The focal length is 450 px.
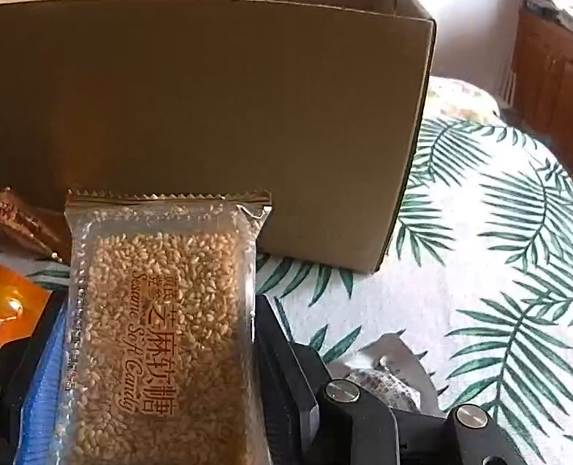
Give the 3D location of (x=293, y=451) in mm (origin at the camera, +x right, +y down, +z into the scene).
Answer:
(3, 40, 76)

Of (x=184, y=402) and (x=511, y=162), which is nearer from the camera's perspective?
(x=184, y=402)

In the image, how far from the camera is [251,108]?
0.566 feet

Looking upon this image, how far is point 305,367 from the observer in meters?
0.091

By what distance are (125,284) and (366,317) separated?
12.2 cm

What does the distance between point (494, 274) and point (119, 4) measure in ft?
0.736

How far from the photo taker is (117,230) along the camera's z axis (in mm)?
118

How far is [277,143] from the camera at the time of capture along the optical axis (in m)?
0.181

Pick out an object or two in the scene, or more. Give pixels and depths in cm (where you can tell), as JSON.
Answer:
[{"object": "clear sesame candy pack", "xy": [163, 360]}, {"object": "small brown wrapper", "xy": [17, 214], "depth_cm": 18.9}, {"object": "palm-leaf bedspread", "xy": [499, 258], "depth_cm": 23.9}, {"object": "silver wrapper", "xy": [389, 374], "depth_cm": 15.3}]

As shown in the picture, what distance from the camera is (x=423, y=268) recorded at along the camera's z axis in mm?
227

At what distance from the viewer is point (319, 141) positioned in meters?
0.179

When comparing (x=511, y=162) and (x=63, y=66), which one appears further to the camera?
(x=511, y=162)

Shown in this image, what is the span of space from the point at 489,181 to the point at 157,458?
293 millimetres

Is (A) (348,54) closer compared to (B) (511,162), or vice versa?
(A) (348,54)

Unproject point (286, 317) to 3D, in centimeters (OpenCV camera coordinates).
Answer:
(0.1, 3.7, 19.4)

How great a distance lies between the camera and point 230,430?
9.0 cm

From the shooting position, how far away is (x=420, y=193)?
28.4cm

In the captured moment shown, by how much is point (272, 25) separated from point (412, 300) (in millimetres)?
137
